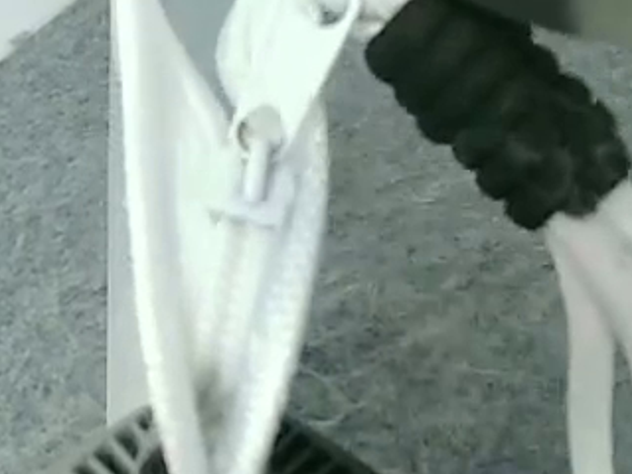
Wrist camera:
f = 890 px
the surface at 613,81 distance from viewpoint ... 0.30m.
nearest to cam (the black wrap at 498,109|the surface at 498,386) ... The black wrap at 498,109.
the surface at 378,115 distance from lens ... 0.32m.
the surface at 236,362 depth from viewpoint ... 0.11m.
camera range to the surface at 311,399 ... 0.27m.
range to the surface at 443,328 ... 0.27m.
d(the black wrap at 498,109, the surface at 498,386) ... 0.15m.
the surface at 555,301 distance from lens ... 0.27m.
